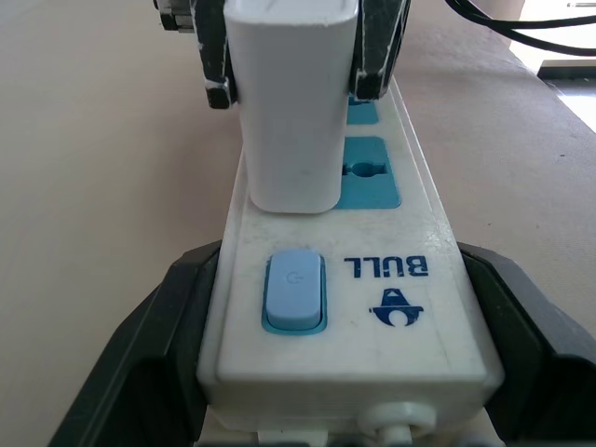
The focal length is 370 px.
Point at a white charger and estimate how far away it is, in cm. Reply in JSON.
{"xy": [291, 103], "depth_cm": 7.4}
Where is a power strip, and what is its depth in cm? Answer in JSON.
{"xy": [349, 318], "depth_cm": 7.4}
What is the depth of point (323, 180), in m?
0.088
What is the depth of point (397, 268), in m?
0.083
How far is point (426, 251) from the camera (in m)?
0.086
